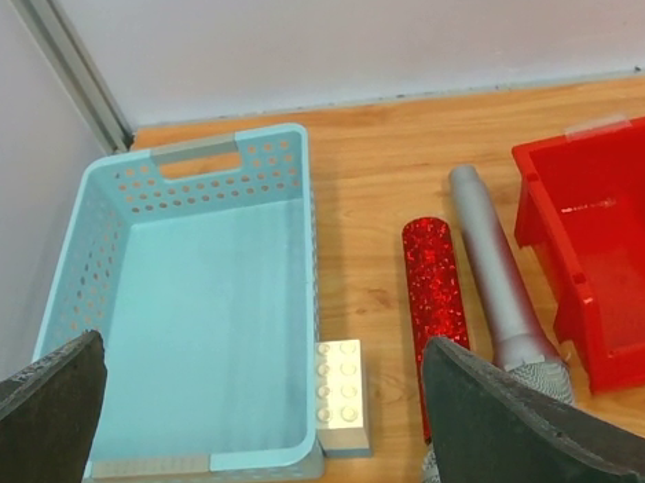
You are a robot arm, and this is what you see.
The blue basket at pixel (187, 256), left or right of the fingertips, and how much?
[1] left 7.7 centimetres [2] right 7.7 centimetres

[1]

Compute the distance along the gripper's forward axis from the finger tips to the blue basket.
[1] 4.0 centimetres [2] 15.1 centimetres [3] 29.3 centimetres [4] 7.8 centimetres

[3]

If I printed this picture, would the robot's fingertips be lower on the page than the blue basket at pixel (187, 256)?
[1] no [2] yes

[2]

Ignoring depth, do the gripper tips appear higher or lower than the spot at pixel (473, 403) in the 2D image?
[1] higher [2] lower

[1]

